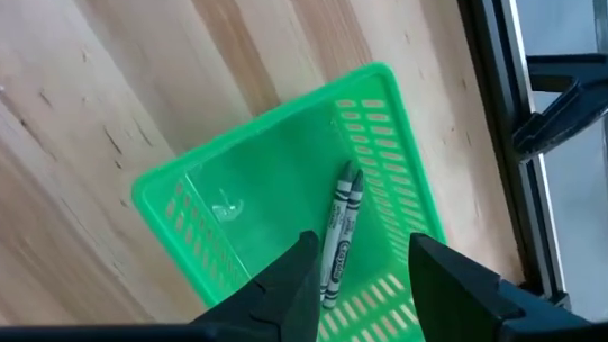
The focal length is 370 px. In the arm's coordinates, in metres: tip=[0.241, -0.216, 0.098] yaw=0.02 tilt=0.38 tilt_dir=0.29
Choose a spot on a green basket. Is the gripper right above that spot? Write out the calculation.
Green basket: at (223, 213)
Where the gripper would land: (285, 173)
Offset right in the image ≈ -0.036 m
Offset up in the image ≈ -0.019 m
Image right, in the arm's axes = (cos(yaw), sin(yaw)) = (cos(0.02), sin(0.02)) = (1.000, 0.020)
Image up, in the arm's axes = (-sin(yaw), cos(yaw)) = (-0.020, 1.000)
Move = offset right * image right + offset up * image up = -0.036 * (1.000, 0.020) + (-0.019) * (-0.020, 1.000) = (-0.036, -0.020) m
Goal = tip + move = (0.241, -0.216) + (-0.036, -0.020) = (0.205, -0.236) m
Length of the move = sqrt((-0.036)^2 + (-0.020)^2) = 0.041 m
Lined up (within 0.02 m)? 0.041 >= 0.02, so no
